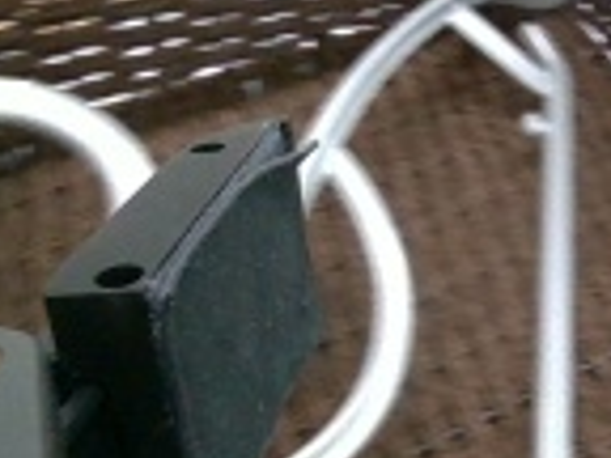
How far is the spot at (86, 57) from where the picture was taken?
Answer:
35.2 cm
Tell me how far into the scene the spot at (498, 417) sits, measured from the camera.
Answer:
27.1 cm
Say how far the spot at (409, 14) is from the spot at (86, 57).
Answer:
12.3 cm
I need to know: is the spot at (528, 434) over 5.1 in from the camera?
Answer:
Yes
